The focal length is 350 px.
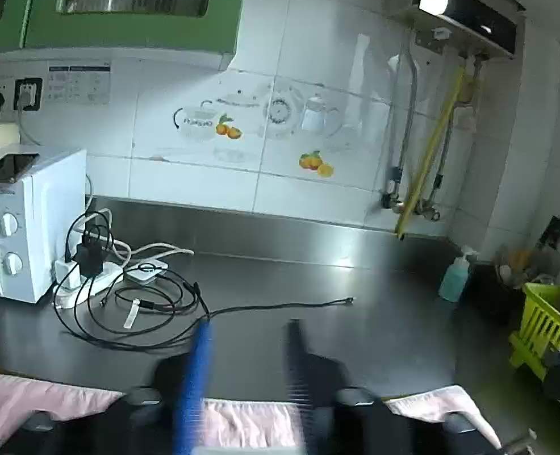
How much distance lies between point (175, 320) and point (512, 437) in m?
0.667

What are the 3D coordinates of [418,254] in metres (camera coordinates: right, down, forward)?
(0.443, 0.081, 1.057)

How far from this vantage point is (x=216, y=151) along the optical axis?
0.859 meters

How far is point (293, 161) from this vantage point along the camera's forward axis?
90.8 cm

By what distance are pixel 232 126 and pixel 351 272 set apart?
51.7 cm

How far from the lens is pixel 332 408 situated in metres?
0.081

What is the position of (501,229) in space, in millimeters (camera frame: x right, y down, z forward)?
(683, 0, 920)

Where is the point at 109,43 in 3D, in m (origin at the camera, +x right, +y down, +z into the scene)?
(-0.260, -0.295, 0.449)

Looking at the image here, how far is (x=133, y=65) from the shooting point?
73.5 cm

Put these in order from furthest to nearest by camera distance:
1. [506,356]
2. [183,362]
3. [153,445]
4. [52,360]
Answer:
[506,356] → [52,360] → [183,362] → [153,445]

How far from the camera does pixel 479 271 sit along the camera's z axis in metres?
0.919

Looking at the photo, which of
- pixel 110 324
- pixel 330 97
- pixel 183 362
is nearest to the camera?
pixel 183 362

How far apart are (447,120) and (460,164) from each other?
0.166 meters

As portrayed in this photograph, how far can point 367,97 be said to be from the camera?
87.8 centimetres

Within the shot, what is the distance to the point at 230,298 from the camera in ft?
2.419

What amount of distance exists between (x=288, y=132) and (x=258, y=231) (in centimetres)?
27.2

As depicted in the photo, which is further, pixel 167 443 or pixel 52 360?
pixel 52 360

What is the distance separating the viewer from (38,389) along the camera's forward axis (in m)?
0.352

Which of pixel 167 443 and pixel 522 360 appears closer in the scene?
pixel 167 443

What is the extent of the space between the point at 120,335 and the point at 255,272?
1.330 ft

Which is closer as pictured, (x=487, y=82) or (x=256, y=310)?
(x=256, y=310)

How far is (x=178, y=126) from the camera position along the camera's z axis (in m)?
0.817

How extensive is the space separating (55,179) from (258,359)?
50.4 centimetres
